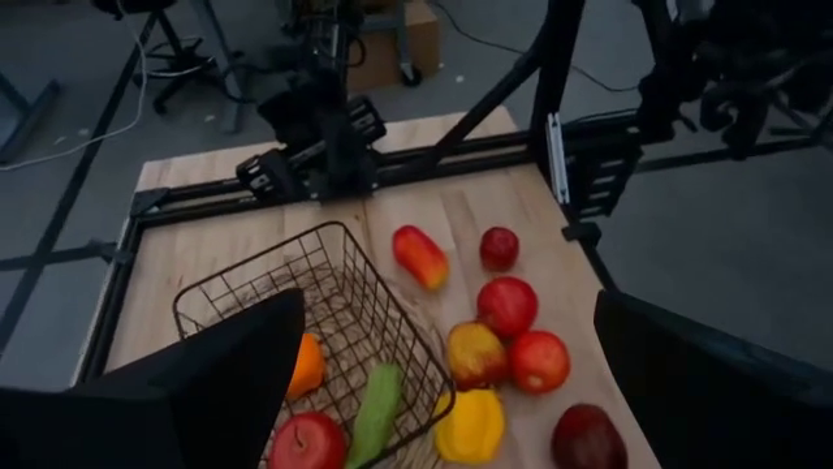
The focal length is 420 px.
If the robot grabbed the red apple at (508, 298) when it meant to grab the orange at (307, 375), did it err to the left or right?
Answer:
right
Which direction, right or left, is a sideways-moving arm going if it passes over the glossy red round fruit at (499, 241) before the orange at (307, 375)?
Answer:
left
